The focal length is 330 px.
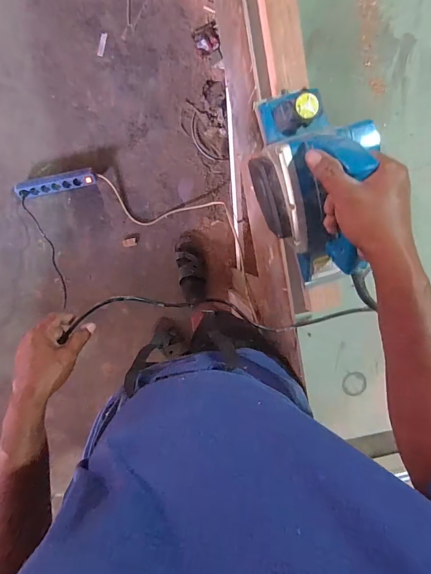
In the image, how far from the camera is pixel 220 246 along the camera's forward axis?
1344 millimetres

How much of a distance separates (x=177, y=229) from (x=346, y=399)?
0.93 m

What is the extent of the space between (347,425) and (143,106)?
1268 mm

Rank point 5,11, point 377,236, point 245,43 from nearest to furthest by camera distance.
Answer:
point 377,236
point 245,43
point 5,11

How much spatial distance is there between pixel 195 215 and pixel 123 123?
1.489ft

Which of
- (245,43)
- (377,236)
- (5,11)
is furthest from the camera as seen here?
(5,11)

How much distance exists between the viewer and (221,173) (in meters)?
1.32

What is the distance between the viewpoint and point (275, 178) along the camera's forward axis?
429 millimetres

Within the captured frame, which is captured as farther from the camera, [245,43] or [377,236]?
[245,43]

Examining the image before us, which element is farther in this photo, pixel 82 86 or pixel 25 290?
pixel 25 290

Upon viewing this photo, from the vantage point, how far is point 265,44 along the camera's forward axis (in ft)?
1.59

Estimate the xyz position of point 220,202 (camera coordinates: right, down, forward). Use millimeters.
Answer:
(14, -340, 1304)

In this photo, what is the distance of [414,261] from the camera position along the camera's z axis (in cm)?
32.7

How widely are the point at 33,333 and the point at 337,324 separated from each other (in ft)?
1.52

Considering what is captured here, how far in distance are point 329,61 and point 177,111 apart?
0.90 metres

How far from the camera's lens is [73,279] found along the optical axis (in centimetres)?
132.4

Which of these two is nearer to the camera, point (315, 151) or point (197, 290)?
point (315, 151)

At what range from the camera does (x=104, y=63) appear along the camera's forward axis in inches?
47.94

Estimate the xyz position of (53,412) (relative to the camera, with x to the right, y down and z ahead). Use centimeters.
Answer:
(-66.3, 50.7, 131.9)

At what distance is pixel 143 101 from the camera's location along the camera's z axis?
4.091 feet

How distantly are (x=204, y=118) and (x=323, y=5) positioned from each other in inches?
33.83

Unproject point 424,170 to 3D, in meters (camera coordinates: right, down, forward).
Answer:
(0.338, -0.193, 0.552)

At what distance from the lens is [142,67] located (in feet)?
4.05
